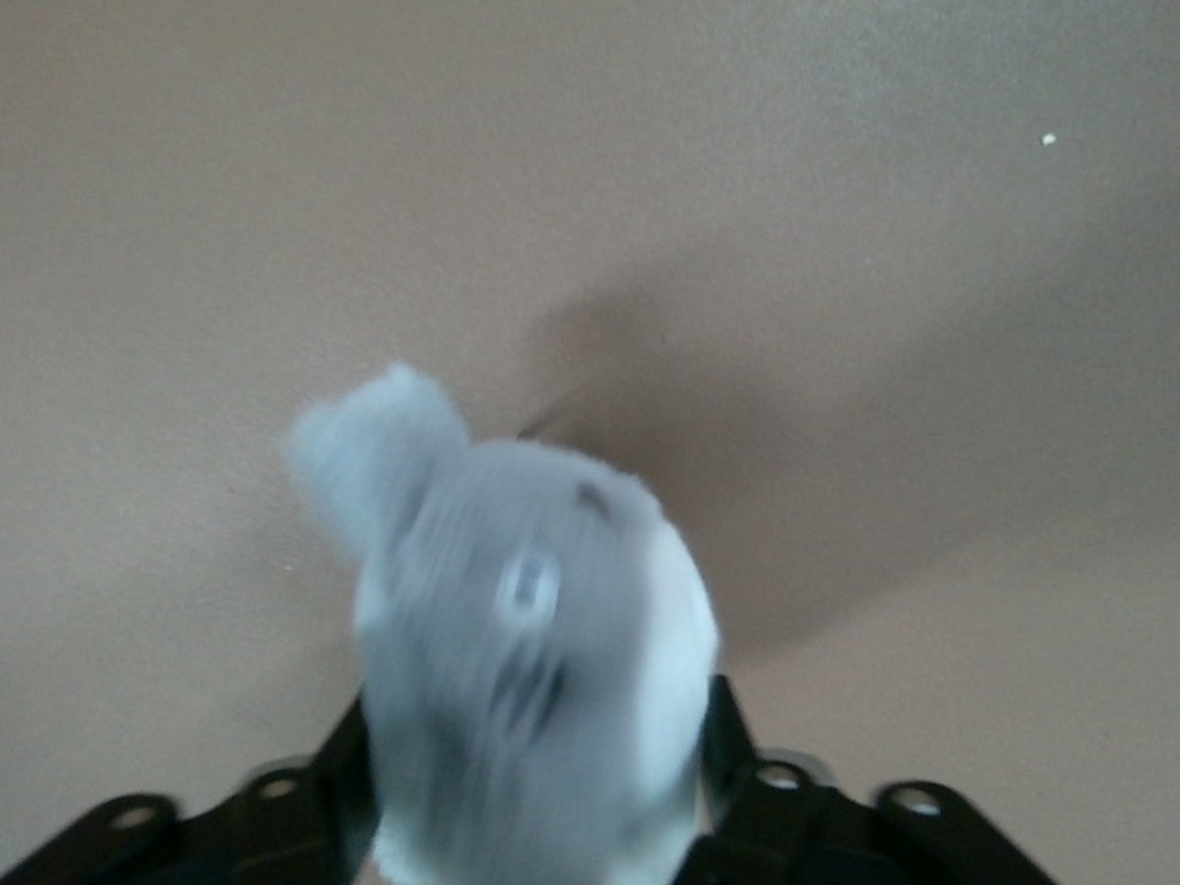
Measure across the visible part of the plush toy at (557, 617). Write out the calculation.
True size ≈ 6.4 cm
Endpoints: (360, 661), (704, 586)
Apparent size = √((704 − 360)² + (661 − 586)²) = 352 px
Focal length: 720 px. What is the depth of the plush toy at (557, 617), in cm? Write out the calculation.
Distance from the camera = focal length × true size ÷ apparent size = 720 × 6.4 ÷ 352 = 13.1 cm
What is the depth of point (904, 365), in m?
0.181
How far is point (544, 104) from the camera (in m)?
0.177
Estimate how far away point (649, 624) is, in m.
0.123
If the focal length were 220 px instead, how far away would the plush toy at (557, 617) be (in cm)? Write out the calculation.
Distance from the camera = focal length × true size ÷ apparent size = 220 × 6.4 ÷ 352 = 4.0 cm
